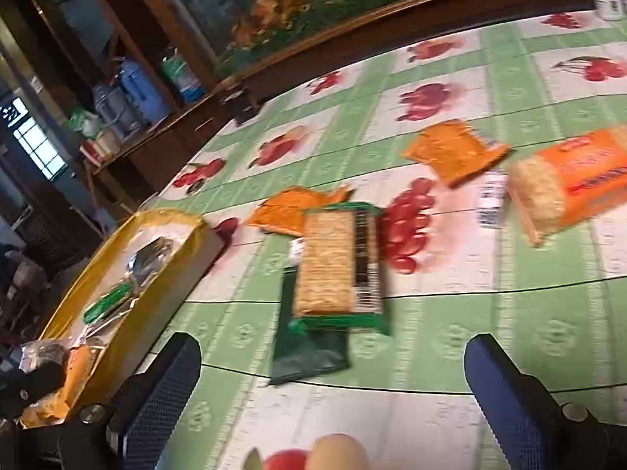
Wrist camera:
**Question:** What's the z-distance of the orange snack at pixel [591, 173] from the camera?
**Answer:** ~7 in

**Question:** The green packet at pixel [338, 292]: how wide?
**Answer:** ~2 in

